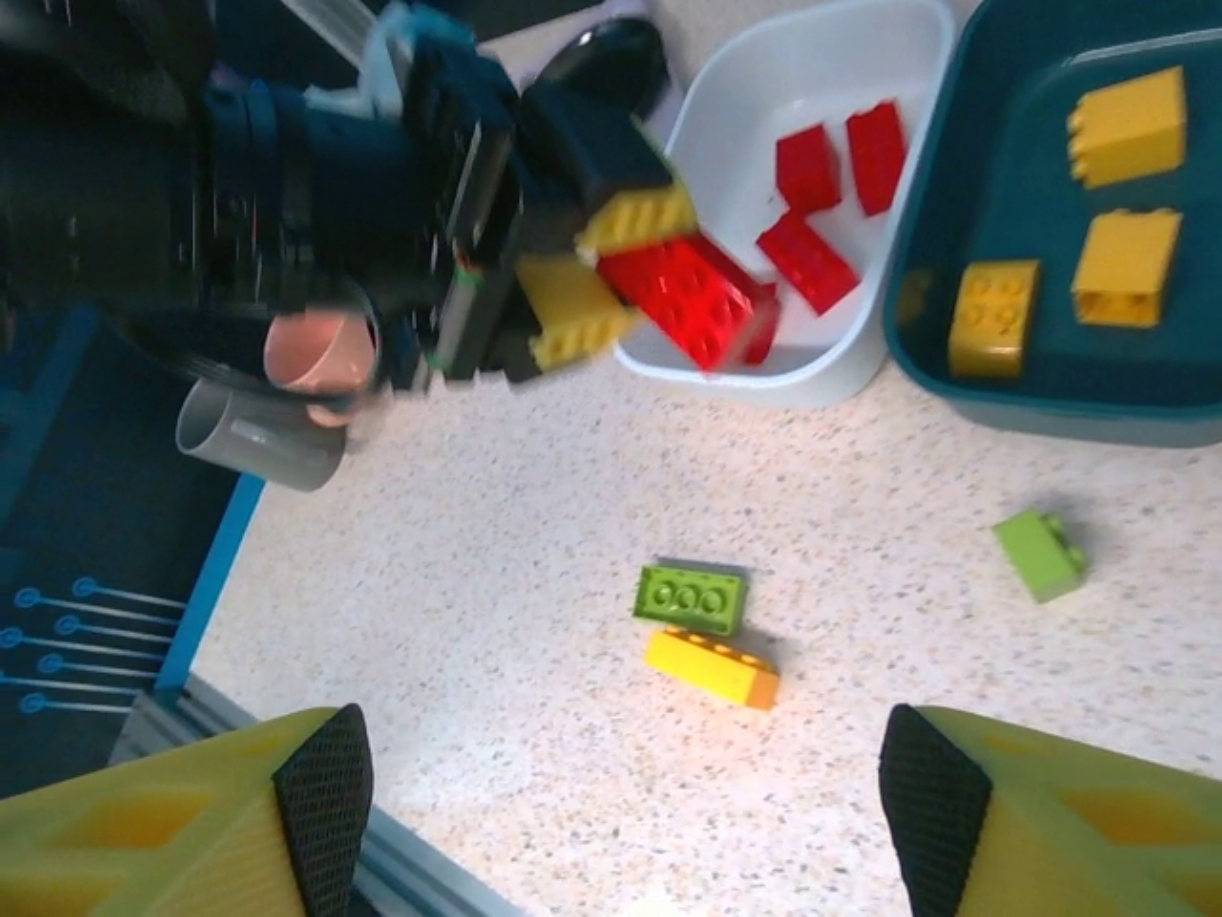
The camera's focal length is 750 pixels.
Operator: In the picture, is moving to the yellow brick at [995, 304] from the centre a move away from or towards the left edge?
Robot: away from
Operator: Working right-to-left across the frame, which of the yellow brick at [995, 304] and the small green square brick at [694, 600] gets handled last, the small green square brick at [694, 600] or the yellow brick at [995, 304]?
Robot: the small green square brick
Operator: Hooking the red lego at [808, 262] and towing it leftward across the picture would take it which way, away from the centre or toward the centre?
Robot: toward the centre
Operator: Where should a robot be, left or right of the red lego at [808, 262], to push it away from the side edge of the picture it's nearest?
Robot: right
